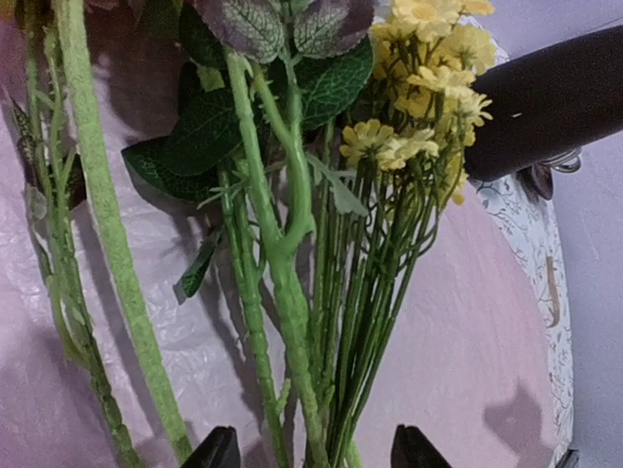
Operator: Would you agree or disagree that, from the camera's view, the black vase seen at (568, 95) is not on the gripper's left?
Robot: agree
Operator: Taking x to grow rightward, would the offset dx = x_centre - x_object for the black vase be positive or negative?
Robot: negative
